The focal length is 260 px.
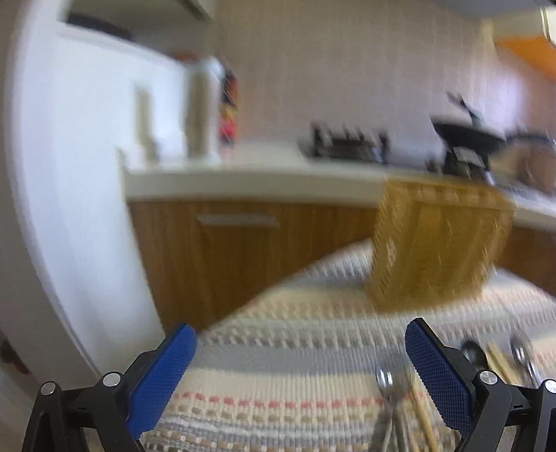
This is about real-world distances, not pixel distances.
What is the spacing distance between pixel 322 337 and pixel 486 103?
1.29 metres

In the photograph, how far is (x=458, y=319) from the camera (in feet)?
0.84

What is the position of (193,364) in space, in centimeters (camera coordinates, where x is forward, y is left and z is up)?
(21.8, 8.4, -13.0)

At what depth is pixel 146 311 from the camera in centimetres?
51.6

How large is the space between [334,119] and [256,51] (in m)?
0.40

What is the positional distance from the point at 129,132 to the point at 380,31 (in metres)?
0.95

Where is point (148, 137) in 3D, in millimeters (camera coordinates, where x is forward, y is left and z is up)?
(512, 288, 200)

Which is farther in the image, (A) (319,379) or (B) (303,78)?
(B) (303,78)

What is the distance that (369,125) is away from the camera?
3.075 feet

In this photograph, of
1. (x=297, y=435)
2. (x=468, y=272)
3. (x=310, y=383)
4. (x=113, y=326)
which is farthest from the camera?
(x=113, y=326)

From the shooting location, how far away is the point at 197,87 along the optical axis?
1.413 ft

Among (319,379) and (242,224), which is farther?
(242,224)

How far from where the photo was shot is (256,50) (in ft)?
2.72

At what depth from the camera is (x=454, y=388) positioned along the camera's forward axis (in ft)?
0.18

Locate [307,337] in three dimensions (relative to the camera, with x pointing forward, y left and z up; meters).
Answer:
(0.251, -0.029, -0.113)

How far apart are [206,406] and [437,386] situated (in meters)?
0.19

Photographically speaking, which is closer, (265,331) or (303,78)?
(265,331)

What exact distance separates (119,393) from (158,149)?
58.2cm

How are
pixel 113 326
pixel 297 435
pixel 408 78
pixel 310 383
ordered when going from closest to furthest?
pixel 297 435, pixel 310 383, pixel 113 326, pixel 408 78

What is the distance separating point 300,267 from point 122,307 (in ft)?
1.19

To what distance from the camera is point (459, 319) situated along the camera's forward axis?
255 millimetres

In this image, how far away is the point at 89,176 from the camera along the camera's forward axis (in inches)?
12.81

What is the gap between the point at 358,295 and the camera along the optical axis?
310 millimetres
